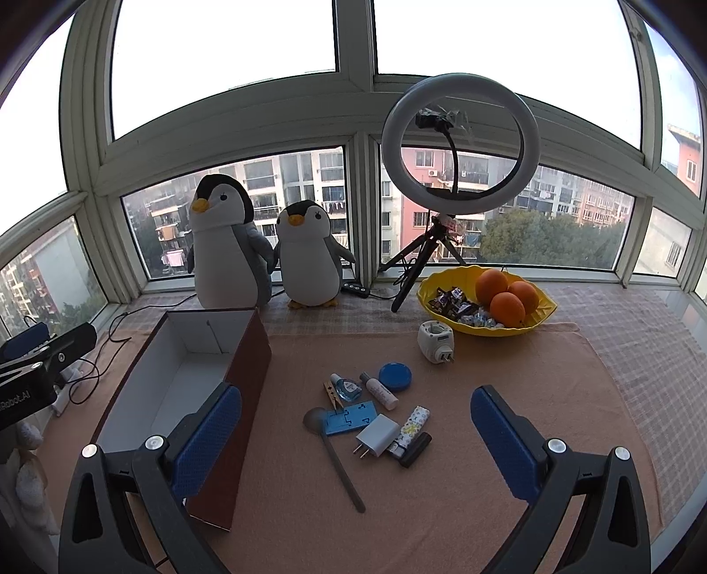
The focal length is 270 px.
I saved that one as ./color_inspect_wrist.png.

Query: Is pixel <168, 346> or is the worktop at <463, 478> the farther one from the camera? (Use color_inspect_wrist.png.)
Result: pixel <168, 346>
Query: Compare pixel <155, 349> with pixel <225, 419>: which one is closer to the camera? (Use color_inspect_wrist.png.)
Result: pixel <225, 419>
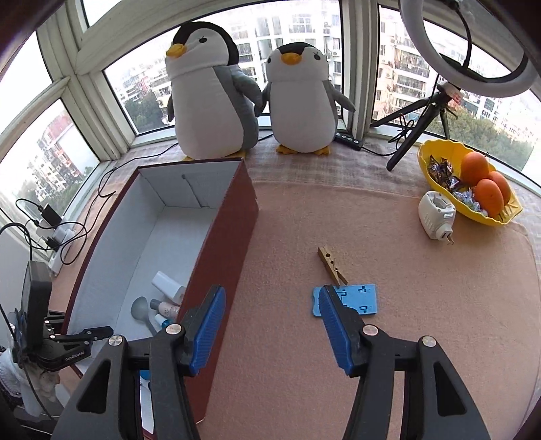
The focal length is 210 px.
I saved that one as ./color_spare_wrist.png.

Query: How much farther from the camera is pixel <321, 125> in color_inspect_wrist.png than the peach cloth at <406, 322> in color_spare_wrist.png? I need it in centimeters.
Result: 21.1 cm
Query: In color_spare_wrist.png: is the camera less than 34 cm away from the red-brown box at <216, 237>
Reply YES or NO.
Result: YES
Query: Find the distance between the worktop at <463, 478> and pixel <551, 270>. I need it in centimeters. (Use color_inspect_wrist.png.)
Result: approximately 65.3 cm
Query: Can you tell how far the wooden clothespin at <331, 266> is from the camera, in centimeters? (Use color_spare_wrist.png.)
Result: approximately 24.2 cm
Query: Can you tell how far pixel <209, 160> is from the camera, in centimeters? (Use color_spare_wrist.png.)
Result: approximately 24.4 cm
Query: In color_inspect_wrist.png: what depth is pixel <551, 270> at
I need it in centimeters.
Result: approximately 63.8 cm
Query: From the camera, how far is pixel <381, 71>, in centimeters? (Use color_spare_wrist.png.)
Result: approximately 28.2 cm
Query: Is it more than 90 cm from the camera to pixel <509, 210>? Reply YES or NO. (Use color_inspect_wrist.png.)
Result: NO
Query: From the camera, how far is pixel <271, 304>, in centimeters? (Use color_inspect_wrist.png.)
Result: approximately 58.7 cm
